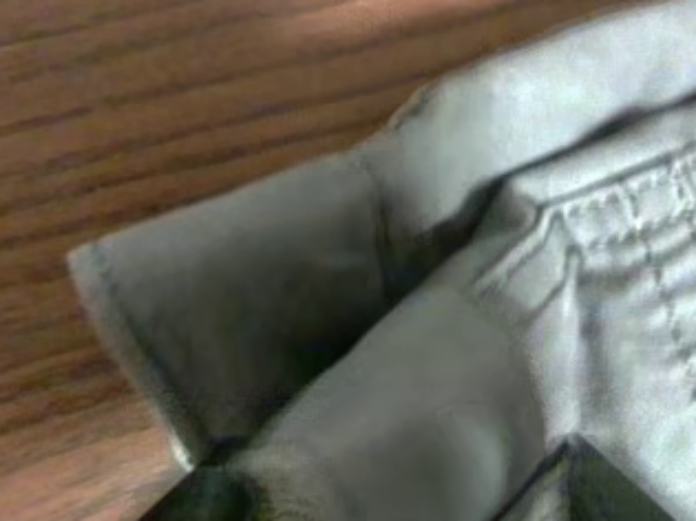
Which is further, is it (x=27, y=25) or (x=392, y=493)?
(x=27, y=25)

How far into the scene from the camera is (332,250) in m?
0.10

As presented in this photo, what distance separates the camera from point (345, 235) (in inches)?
3.97

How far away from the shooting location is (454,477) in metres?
0.09

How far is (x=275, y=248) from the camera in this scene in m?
0.10

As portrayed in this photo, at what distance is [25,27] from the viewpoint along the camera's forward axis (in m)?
0.11

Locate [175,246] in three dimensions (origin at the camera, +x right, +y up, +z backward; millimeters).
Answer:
(-23, 2, -98)

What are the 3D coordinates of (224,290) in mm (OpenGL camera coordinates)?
(-16, -4, -99)

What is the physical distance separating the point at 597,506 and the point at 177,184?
75mm

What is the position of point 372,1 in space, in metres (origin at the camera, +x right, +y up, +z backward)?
(0.004, 0.043, -0.118)

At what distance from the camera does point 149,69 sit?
4.36 inches

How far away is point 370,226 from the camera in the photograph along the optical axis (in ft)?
0.33

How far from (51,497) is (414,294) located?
63mm

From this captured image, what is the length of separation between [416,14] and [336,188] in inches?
1.54

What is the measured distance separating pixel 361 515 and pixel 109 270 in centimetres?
4.5

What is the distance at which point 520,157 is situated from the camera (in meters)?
0.10

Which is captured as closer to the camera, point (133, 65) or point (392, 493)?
point (392, 493)

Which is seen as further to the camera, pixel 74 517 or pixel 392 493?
pixel 74 517

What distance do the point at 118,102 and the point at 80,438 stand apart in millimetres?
51

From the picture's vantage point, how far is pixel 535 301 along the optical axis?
9.9cm

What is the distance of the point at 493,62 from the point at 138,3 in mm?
55
